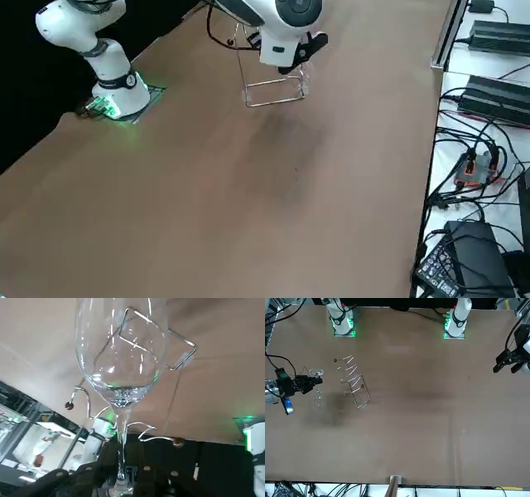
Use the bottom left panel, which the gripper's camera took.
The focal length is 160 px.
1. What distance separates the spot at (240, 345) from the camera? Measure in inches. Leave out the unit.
14.1
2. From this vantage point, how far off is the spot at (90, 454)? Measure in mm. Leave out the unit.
1099
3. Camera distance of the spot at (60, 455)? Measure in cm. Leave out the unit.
332.6
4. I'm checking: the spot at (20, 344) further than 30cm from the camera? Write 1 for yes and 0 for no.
1
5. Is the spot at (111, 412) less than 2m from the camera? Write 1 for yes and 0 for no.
1
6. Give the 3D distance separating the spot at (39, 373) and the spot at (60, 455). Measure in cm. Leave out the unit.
290.3
